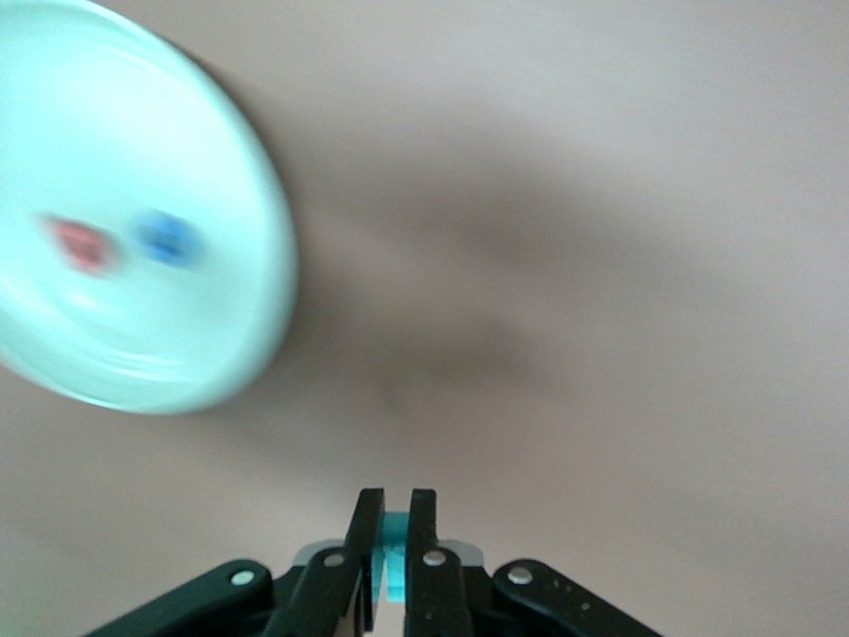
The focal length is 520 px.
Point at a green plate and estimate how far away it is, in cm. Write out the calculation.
Position in the image: (130, 158)
Edge pixels: (147, 32), (147, 412)
Apparent span = 412 − 32 = 380 px
Actual span ≈ 18.4 cm
Depth = focal length × actual span / apparent span = 520 × 18.4 / 380 = 25.2 cm
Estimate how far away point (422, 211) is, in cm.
24.3
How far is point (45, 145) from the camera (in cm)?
25.3
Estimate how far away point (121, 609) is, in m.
0.398
